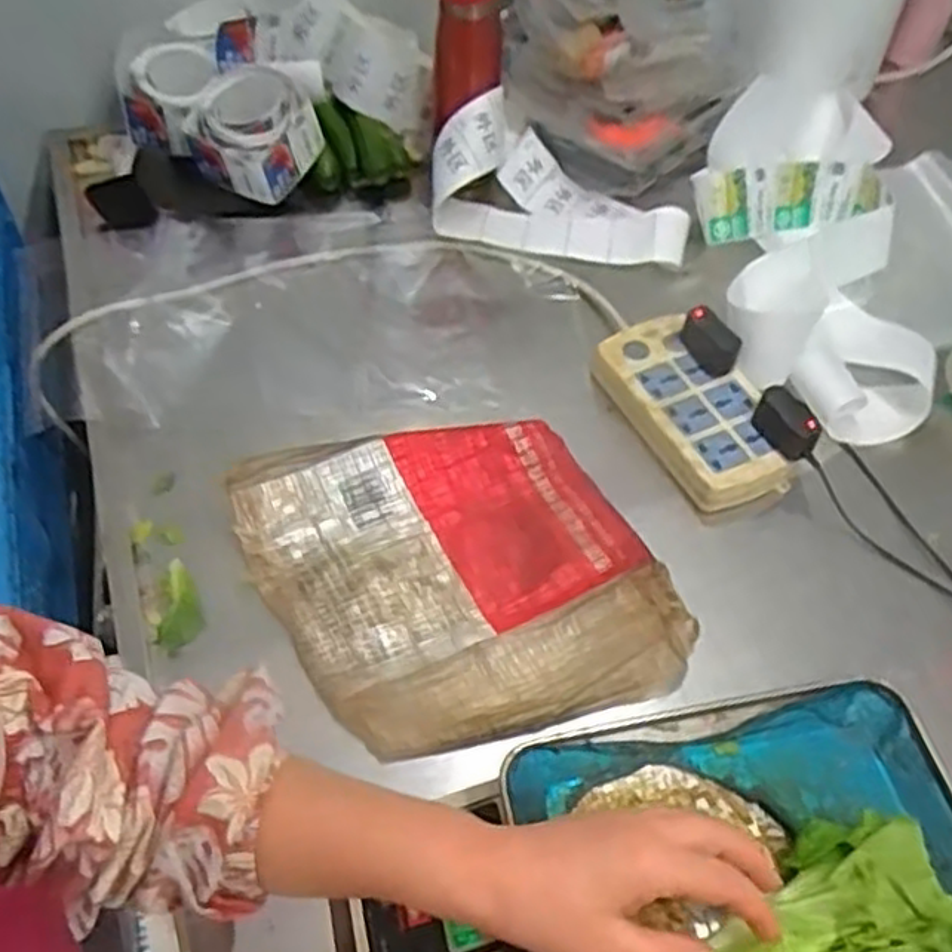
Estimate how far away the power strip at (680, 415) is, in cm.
75.4
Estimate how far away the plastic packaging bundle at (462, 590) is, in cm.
67.5
